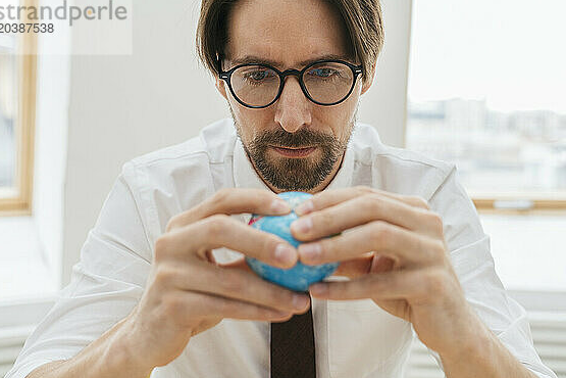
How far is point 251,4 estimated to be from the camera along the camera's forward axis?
5.14 feet

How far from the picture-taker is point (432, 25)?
317 centimetres

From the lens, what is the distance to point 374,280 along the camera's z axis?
100 cm

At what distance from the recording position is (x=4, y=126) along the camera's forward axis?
9.87 feet

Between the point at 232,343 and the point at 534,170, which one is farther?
the point at 534,170

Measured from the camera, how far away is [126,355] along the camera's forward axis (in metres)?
1.14

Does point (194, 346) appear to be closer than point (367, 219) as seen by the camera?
No

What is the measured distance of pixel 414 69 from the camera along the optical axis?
10.5 feet

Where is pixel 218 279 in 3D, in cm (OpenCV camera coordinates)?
(-9, 13, 99)

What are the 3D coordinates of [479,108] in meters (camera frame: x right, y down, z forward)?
(0.92, -0.38, 3.27)

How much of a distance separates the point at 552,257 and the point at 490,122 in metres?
0.70

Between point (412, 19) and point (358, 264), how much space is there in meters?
1.96

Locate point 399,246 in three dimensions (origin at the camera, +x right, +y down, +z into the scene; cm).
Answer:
(16, 8, 98)

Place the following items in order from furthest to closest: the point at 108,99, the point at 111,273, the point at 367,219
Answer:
the point at 108,99 > the point at 111,273 > the point at 367,219

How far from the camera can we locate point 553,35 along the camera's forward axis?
3205 millimetres

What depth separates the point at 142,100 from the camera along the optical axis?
8.30 feet

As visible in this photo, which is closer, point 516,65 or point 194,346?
point 194,346

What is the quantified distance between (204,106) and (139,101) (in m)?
0.24

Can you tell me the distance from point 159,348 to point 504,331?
76 centimetres

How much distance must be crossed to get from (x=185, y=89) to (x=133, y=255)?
1114mm

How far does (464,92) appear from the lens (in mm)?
3251

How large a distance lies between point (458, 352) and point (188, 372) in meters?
0.80

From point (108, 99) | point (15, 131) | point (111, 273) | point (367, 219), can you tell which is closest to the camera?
point (367, 219)
